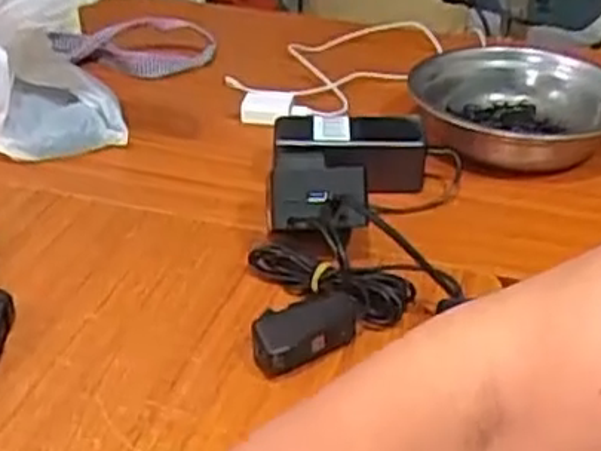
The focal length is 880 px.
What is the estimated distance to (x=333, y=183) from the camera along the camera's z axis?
2.036ft

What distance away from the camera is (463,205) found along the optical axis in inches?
29.01

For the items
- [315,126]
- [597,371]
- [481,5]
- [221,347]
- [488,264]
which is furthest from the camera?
[481,5]

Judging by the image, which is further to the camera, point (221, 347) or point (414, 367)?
point (221, 347)

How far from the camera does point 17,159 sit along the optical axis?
788mm

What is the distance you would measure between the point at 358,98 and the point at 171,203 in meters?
0.27

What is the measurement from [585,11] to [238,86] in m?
0.56

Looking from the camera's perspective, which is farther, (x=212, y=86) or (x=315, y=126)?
(x=212, y=86)

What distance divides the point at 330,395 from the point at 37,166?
542mm

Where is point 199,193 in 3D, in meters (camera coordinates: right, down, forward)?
(-0.086, -0.027, 0.749)

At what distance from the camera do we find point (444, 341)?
0.31 m

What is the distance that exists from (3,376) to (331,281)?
22.3 cm

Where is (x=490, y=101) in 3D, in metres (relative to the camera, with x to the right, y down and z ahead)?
(0.187, -0.122, 0.866)

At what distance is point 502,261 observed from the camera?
2.179 ft

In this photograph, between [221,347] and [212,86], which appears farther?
[212,86]

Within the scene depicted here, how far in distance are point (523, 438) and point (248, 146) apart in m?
0.57

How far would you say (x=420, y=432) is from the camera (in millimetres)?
295

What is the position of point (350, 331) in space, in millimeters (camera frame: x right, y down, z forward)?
(33, 70, 581)

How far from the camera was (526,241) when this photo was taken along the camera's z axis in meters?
0.69

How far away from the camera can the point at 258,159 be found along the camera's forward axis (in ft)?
2.63

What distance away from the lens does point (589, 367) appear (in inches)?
10.26

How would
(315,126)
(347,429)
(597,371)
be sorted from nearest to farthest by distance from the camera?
1. (597,371)
2. (347,429)
3. (315,126)

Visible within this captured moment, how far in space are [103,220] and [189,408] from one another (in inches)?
9.03
